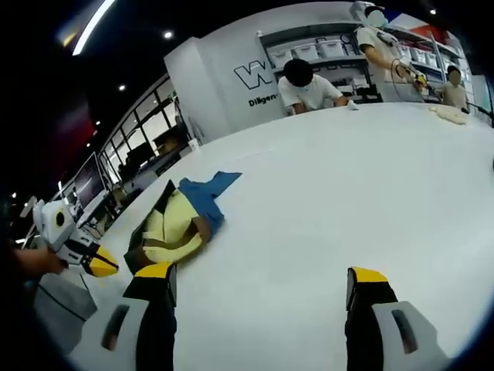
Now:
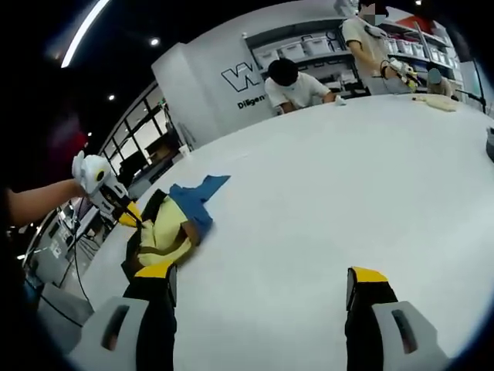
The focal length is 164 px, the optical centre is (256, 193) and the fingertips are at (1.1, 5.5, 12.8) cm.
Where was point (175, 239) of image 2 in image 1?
[184, 234]
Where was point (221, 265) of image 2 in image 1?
[228, 263]
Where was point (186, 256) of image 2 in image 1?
[195, 252]
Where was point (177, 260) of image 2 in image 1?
[184, 255]
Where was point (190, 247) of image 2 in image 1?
[200, 243]
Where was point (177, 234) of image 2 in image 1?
[187, 229]
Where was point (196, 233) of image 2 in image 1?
[208, 229]
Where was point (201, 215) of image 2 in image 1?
[212, 211]
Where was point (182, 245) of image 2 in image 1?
[191, 240]
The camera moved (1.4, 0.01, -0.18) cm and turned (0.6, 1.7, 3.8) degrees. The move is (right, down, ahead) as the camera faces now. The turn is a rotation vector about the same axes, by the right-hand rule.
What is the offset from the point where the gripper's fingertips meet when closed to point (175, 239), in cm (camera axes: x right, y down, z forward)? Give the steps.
Same point in image 1: (184, 234)
Lens distortion: too large to triangulate
Depth: about 24.1 cm
Right of the camera: about -13.5 cm
Down from the camera: about 7.8 cm
Offset = (right, down, depth) - fingertips = (-13.5, 7.8, 24.1) - (1.1, 5.5, 12.8) = (-14.6, 2.3, 11.3) cm
Would the fingertips close on that exact spot? no
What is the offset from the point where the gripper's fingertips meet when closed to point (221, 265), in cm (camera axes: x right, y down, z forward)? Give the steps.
Same point in image 1: (228, 263)
Lens distortion: too large to triangulate
Depth: about 19.1 cm
Right of the camera: about -4.5 cm
Down from the camera: about 9.2 cm
Offset = (right, down, depth) - fingertips = (-4.5, 9.2, 19.1) - (1.1, 5.5, 12.8) = (-5.6, 3.7, 6.3) cm
Would the fingertips close on that exact spot? no
